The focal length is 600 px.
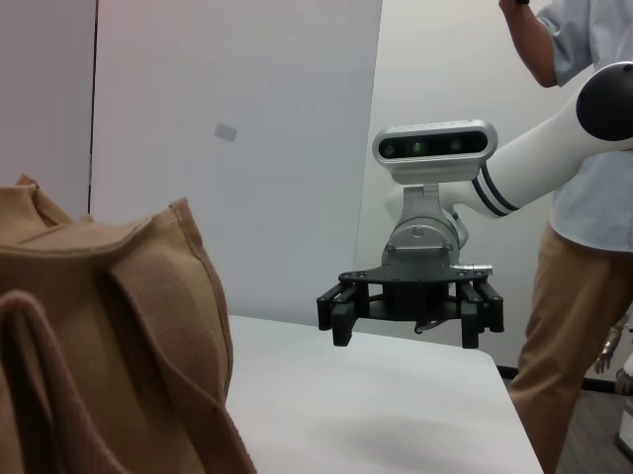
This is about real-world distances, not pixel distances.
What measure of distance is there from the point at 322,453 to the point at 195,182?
44.6 cm

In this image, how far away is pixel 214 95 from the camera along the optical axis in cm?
75.9

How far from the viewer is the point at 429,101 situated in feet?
4.955

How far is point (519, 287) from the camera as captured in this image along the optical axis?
1.476 metres

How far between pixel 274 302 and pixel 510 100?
37.86 inches

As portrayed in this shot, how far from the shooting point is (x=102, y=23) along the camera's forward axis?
30.18 inches

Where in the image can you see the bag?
(98, 336)

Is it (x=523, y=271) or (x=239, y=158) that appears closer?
(x=239, y=158)

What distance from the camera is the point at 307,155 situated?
74.5 cm

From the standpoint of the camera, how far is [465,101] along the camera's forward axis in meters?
1.492

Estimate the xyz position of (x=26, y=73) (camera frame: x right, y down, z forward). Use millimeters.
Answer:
(-325, -191, 697)

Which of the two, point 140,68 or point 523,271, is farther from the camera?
point 523,271

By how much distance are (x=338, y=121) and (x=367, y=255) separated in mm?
812

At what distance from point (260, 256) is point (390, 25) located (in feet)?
3.152

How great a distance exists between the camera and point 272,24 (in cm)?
73.3

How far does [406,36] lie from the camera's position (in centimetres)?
150.4

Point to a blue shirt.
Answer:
(587,187)

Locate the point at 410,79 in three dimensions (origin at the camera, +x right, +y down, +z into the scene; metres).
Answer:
(0.253, -0.402, 1.513)
